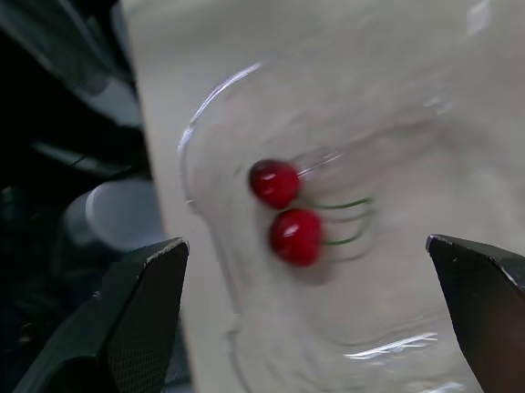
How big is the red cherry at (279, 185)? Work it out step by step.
Actual span ≈ 2.8 cm
Edges: (255, 164), (293, 198)
Span in pixels = √((293 - 255)² + (198 - 164)²) = 51 px
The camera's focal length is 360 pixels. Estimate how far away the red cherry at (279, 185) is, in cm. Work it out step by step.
Depth = focal length × actual span / span in pixels = 360 × 2.8 / 51 = 19.8 cm
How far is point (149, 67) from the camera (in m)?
0.265
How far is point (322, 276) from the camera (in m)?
0.202
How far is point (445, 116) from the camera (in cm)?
19.4
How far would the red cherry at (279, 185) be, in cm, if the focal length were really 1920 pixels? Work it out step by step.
Depth = focal length × actual span / span in pixels = 1920 × 2.8 / 51 = 105.4 cm
